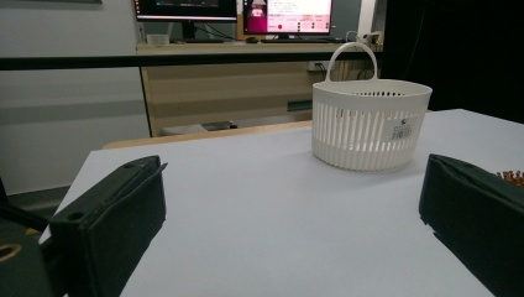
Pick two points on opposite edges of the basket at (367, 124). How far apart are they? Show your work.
Real span ~ 14.6 cm
Opposite edges: (313, 91), (422, 125)
Span in pixels = sqrt((422 - 313)**2 + (125 - 91)**2) = 114 px
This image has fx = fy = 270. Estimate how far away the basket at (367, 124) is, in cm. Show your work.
Distance = focal length * real span / span in pixels = 270 * 14.6 / 114 = 34.6 cm
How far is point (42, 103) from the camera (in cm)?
120.4
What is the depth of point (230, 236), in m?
0.23
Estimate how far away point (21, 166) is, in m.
1.27
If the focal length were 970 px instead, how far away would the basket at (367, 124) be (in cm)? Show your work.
Distance = focal length * real span / span in pixels = 970 * 14.6 / 114 = 124.2 cm
